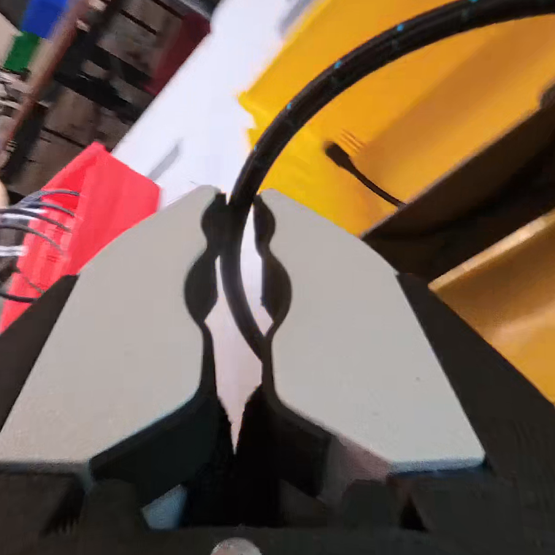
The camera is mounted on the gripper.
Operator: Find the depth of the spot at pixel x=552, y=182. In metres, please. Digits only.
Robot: 0.238
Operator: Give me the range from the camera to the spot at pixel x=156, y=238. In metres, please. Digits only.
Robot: 0.104
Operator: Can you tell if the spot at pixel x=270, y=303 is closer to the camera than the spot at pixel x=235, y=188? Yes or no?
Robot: yes
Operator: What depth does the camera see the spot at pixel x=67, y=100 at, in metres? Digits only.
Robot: 3.655
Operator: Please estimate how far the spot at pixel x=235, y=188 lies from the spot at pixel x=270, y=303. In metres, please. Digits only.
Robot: 0.036
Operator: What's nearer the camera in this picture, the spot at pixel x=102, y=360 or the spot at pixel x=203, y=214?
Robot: spot at pixel x=102, y=360
